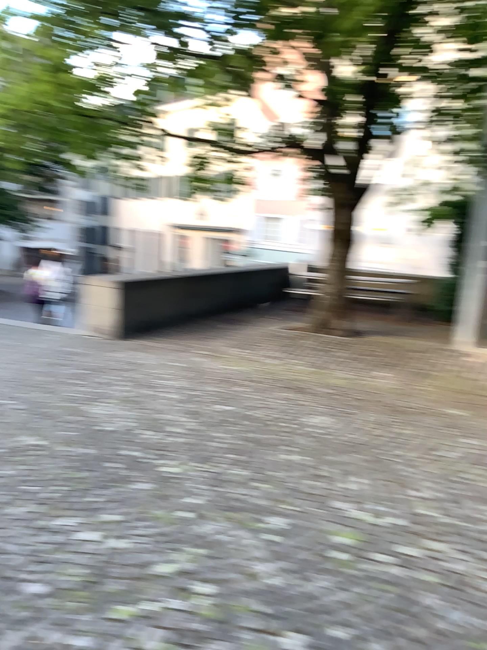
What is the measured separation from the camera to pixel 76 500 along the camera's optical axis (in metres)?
2.74

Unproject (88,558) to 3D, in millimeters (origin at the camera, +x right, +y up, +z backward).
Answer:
(-632, -988, -2209)

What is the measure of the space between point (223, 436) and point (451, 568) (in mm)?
1882

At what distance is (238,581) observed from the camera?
2.07m

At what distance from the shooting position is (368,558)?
7.37 feet

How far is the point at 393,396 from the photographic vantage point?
4922mm

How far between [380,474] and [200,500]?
1.08 metres

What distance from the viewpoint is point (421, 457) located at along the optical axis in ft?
11.3

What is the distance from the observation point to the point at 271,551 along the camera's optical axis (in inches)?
90.1

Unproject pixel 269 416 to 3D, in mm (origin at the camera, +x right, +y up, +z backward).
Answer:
(209, -780, -4258)

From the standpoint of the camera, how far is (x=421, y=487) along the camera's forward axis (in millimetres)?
2965

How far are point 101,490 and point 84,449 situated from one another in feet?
2.17

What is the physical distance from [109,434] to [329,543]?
1.94m

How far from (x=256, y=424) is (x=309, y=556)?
71.9 inches

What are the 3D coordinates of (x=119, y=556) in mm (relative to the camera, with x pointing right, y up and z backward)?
(-511, -987, -2229)

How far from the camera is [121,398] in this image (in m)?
4.70

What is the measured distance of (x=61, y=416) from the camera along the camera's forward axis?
415cm
